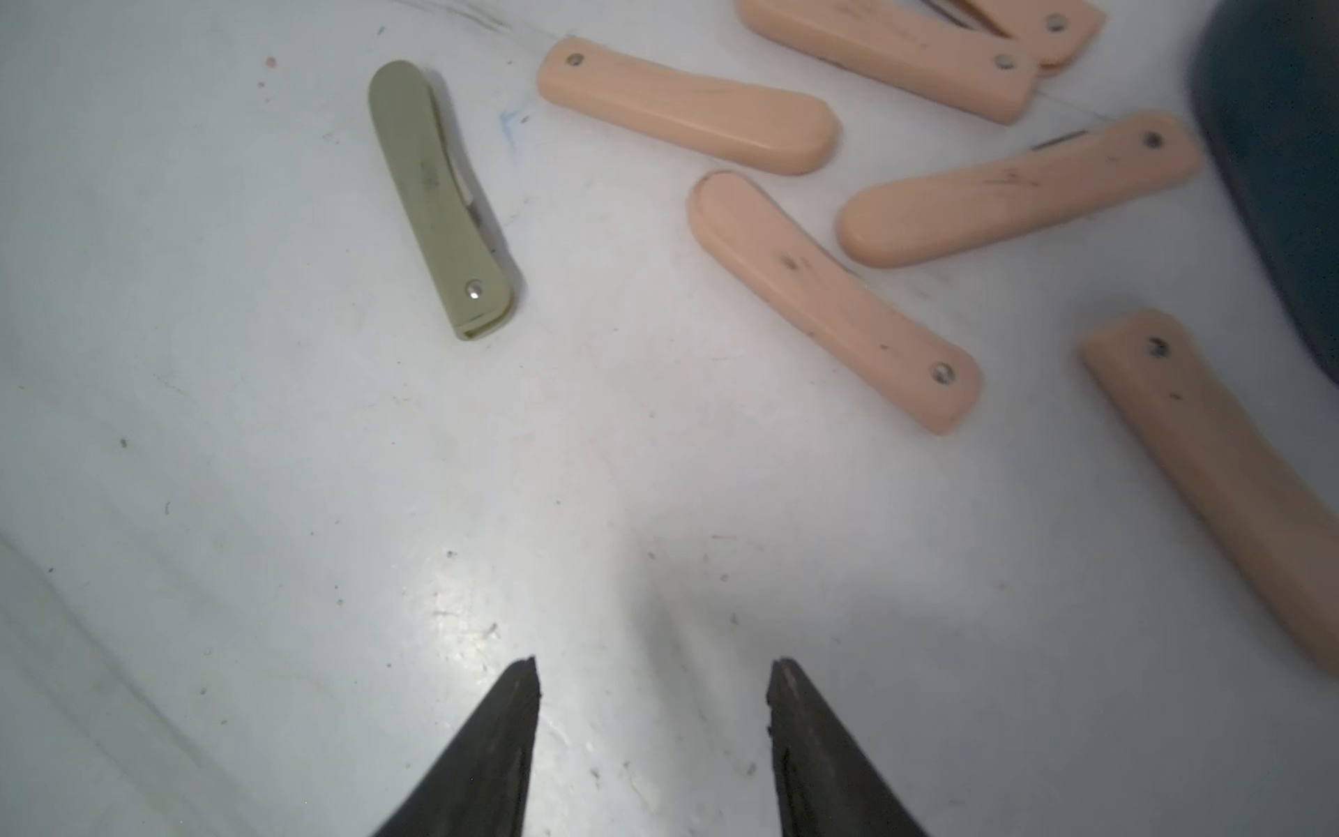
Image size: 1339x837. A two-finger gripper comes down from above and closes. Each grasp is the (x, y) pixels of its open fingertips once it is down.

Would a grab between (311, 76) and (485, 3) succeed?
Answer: No

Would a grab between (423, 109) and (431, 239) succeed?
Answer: No

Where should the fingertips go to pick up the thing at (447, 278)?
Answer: [[382, 227], [497, 167]]

